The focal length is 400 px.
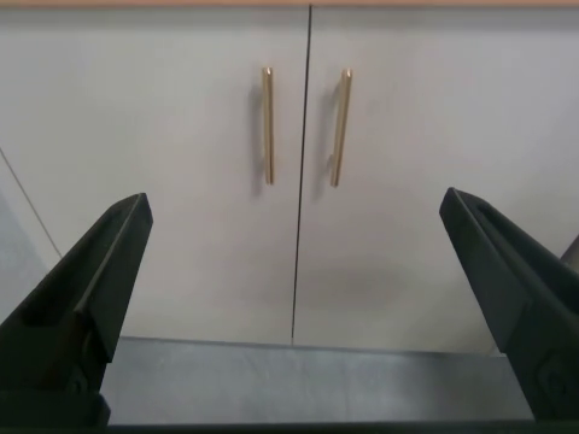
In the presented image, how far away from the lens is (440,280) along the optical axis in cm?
65.8

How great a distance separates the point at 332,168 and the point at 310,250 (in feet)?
0.557

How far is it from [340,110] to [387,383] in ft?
2.235

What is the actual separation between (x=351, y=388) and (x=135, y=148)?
0.686 metres

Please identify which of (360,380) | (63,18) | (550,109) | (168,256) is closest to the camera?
(63,18)

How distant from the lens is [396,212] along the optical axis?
1.825 feet

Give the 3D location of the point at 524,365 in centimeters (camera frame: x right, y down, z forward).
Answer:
(5.5, 3.5, 9.4)

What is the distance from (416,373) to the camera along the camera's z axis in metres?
0.892

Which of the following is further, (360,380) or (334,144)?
(360,380)

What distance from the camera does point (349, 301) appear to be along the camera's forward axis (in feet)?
2.313

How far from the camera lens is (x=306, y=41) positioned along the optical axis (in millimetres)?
392

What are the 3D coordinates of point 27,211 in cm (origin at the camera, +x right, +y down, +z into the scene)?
(-38.2, -0.8, 54.9)

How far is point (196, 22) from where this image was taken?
376 millimetres

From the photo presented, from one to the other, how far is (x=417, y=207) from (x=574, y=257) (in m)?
0.277

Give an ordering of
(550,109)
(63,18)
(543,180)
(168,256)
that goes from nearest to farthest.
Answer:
(63,18), (550,109), (543,180), (168,256)

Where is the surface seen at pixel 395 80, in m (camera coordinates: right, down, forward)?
(0.111, -0.144, 0.422)

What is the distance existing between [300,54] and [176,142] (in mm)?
181

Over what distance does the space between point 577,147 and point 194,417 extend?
2.648 feet

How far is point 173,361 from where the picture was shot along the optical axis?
886 mm

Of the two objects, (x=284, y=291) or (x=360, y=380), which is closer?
(x=284, y=291)

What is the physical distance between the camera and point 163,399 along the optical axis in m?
0.832

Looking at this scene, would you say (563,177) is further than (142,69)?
Yes

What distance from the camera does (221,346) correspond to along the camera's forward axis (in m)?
0.913
